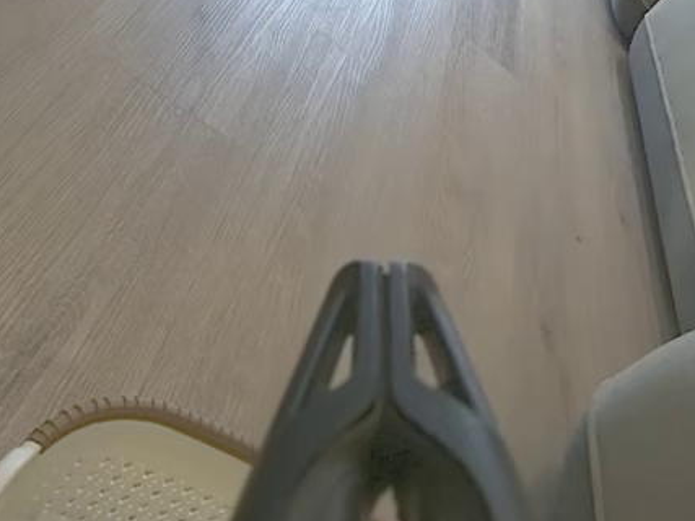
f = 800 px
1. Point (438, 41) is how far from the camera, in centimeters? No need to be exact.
I'd estimate 128 centimeters.
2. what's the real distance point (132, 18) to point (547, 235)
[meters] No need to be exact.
About 0.62 meters.
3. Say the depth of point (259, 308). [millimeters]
Approximately 735 millimeters.
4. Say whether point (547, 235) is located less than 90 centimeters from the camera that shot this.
No.
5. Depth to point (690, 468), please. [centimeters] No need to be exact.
It's about 60 centimeters away.
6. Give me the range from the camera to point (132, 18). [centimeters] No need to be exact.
Point (132, 18) sits about 86 centimeters away.
